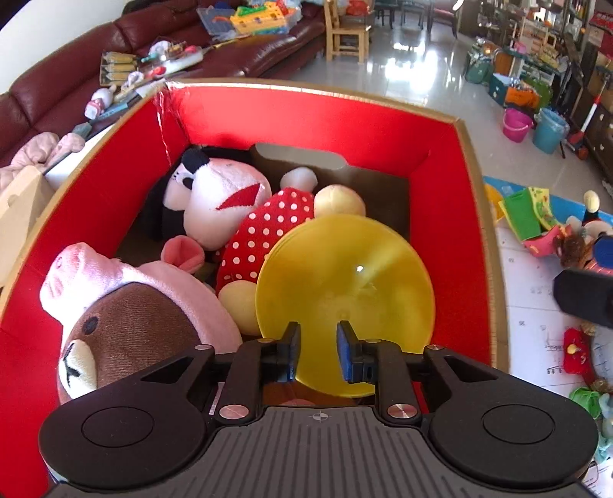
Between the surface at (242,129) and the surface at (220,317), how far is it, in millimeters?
169 mm

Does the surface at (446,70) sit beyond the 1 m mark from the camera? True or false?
True

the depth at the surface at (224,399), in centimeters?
6.5 cm

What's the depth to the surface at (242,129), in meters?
0.229 m

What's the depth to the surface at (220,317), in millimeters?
146 mm

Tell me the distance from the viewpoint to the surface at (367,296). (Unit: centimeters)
15.1 cm

